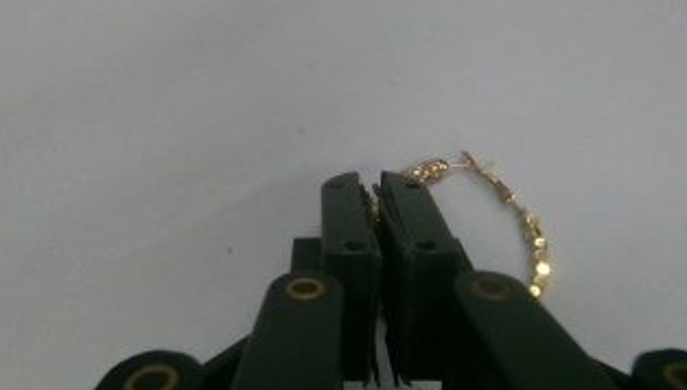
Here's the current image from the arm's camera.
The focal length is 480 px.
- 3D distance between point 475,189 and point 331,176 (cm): 4
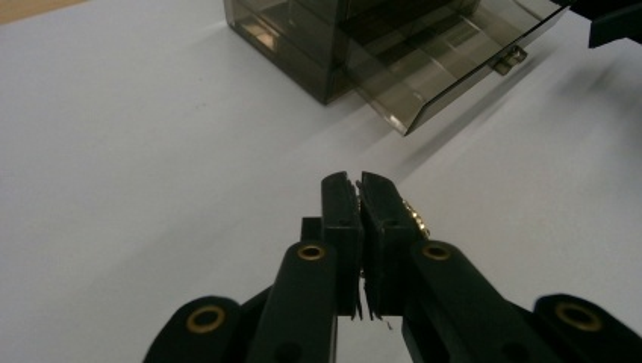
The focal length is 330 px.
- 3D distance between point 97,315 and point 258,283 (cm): 8
